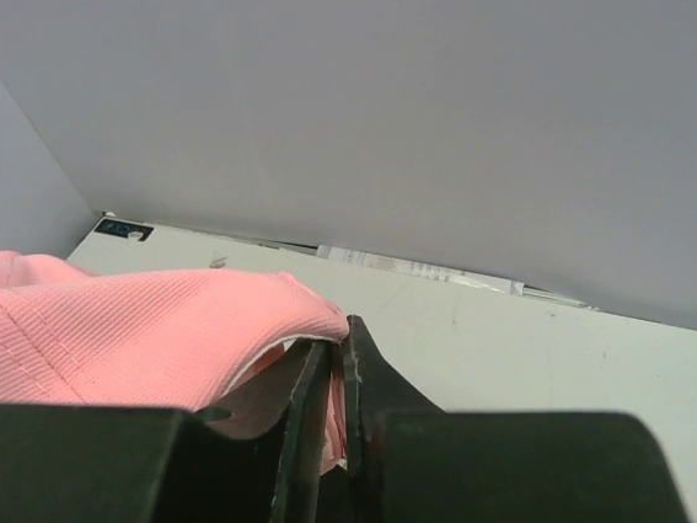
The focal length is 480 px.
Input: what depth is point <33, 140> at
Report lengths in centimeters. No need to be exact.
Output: 78 cm.
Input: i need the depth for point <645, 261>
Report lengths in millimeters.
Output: 597 mm.
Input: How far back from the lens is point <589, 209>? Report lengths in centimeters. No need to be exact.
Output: 57 cm.
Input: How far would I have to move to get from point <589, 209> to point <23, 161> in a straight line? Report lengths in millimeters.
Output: 835 mm.
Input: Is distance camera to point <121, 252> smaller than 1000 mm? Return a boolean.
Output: True
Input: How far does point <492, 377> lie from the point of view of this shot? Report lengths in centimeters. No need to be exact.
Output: 60 cm.
